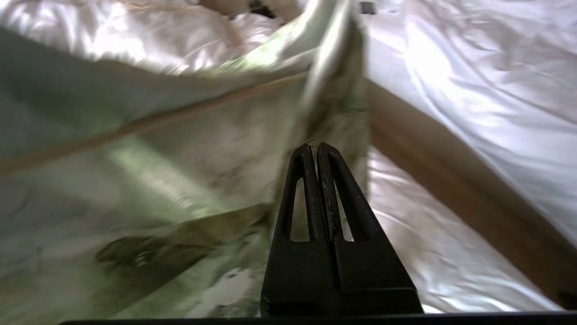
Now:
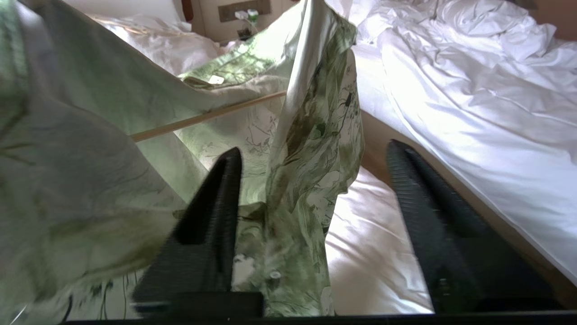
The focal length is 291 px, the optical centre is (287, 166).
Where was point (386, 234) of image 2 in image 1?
[406, 230]
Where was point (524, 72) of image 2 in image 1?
[568, 42]
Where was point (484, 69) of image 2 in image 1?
[522, 40]
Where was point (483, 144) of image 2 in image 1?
[516, 126]
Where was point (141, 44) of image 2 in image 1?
[141, 21]
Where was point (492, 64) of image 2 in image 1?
[530, 34]
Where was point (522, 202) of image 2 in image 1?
[556, 191]
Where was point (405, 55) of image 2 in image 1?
[431, 26]
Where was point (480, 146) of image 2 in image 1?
[513, 128]
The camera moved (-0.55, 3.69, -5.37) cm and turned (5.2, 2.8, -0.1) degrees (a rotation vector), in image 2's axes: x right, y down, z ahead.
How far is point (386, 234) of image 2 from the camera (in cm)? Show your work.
Match in image 1: (406, 230)
Lens distortion: small
With the camera's turn undone = (406, 230) rotated by (-5.2, -2.8, 0.1) degrees = (392, 257)
Shift in y = 257 - 234 = 23 px
Pixels from centre = 257 - 166 = 91 px
Depth = (focal length * move down - pixels from centre * move ahead) / shift = (291 * 3.69 - 91 * (-5.37)) / 23 = (1073.79 - (-488.67)) / 23 = 1562.46 / 23 = 67.9 cm
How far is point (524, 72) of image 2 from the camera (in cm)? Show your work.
Match in image 1: (568, 42)
Lens distortion: small
With the camera's turn undone = (568, 42) rotated by (-5.2, -2.8, 0.1) degrees = (534, 77)
Shift in x = 534 - 524 = 10 px
Pixels from centre = 534 - 287 = 247 px
Depth = (focal length * move right - pixels from centre * move ahead) / shift = (291 * (-0.55) - 247 * (-5.37)) / 10 = (-160.05 - (-1326.39)) / 10 = 1166.34 / 10 = 116.6 cm
